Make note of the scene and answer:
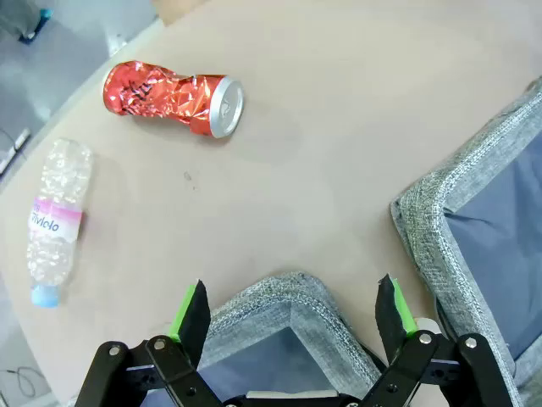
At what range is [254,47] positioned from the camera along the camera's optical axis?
266mm

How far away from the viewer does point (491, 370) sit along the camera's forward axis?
0.069m

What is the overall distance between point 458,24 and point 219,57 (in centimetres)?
24.9

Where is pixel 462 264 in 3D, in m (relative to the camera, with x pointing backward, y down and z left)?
(-0.141, 0.030, -0.102)

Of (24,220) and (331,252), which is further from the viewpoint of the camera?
(24,220)

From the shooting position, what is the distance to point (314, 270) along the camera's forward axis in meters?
0.235

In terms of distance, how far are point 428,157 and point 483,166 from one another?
0.161 ft

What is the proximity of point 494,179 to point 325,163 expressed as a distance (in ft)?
0.485

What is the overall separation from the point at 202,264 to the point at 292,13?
0.827ft

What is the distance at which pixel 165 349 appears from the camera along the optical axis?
91 millimetres

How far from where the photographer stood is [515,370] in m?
0.181

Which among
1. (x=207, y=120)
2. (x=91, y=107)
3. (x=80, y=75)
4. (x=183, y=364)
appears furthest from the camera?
(x=80, y=75)

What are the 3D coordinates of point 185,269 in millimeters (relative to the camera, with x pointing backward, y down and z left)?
(-253, 52, 75)

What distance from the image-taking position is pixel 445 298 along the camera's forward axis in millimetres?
174

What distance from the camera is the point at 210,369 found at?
23.3 cm

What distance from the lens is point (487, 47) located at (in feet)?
0.746

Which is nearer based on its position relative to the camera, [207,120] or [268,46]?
[207,120]
